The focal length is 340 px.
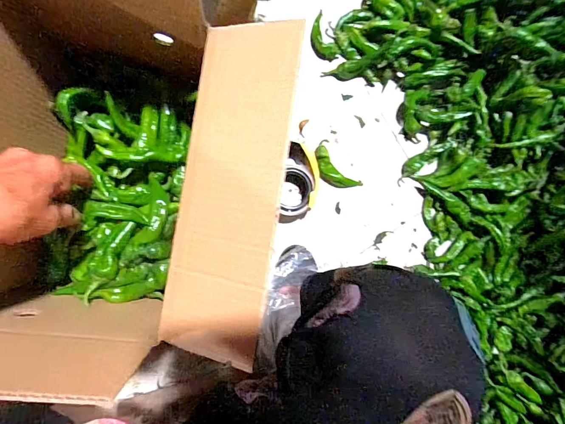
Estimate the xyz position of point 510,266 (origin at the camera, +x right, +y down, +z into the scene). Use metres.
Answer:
(0.451, 0.108, 0.663)

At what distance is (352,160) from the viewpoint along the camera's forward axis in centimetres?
65.0

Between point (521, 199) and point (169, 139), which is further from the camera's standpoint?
point (521, 199)

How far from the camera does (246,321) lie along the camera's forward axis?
0.875 ft

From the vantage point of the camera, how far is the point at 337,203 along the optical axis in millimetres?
639

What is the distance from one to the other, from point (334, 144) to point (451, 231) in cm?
28.2

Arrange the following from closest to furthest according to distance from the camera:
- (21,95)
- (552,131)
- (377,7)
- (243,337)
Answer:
(243,337) → (21,95) → (552,131) → (377,7)

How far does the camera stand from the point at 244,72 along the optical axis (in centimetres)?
29.1

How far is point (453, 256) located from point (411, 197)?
14.1 centimetres

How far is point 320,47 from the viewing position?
633 mm

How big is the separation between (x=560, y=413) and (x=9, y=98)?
3.035 feet

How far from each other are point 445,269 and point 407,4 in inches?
20.20

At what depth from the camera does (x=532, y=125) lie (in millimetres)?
583

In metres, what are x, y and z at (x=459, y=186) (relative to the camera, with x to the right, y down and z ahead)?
(0.337, -0.049, 0.639)

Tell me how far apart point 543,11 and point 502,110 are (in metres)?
0.16

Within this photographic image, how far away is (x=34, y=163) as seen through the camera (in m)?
0.27

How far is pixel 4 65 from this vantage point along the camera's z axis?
308 millimetres

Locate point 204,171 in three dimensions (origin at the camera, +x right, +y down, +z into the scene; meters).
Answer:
(-0.068, -0.036, 0.295)

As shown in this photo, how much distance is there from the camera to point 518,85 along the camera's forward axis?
573mm

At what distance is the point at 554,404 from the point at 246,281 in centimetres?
68.1

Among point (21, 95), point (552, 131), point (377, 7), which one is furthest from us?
point (377, 7)

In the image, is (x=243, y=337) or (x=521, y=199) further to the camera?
(x=521, y=199)

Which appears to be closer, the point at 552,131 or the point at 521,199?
the point at 552,131
